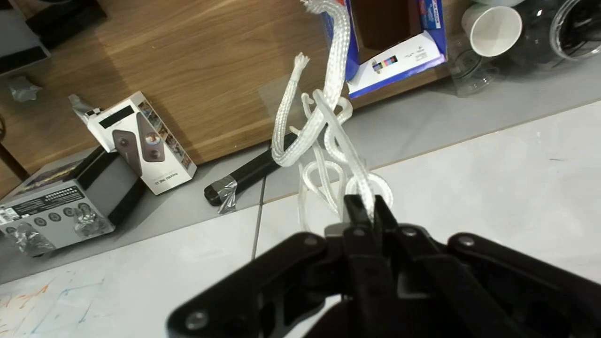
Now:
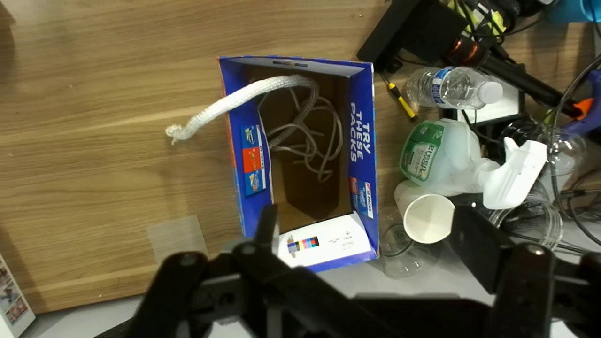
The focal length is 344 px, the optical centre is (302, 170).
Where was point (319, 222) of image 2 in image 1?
[395, 45]
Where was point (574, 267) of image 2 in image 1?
on the gripper
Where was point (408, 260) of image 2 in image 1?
[477, 80]
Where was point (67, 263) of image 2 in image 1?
[209, 125]
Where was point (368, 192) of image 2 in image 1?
[435, 6]
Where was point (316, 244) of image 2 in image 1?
[395, 60]
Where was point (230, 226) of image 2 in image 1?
[320, 77]
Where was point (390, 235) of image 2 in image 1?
[460, 62]
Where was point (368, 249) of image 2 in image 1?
[438, 55]
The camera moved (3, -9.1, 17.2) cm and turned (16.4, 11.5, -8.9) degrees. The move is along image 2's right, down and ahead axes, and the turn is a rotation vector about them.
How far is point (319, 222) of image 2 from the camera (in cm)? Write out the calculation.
Match in image 1: (395, 45)
Lens distortion: small
With the camera's turn undone = (395, 45) rotated by (-16.4, -11.5, 8.9) degrees = (330, 160)
Parallax in y = 160 - 222 = -62 px
Pixels from centre = 160 - 170 = -10 px
Depth = (focal length * move down - pixels from centre * move ahead) / parallax = (344 * (-9.1) - (-10) * 17.2) / (-62) = (-3130.4 - (-172)) / (-62) = -2958.4 / (-62) = 47.7 cm
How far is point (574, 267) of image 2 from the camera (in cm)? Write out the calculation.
Match in image 1: it moves with the camera, so can't triangulate
Estimated depth ≈ 11.6 cm
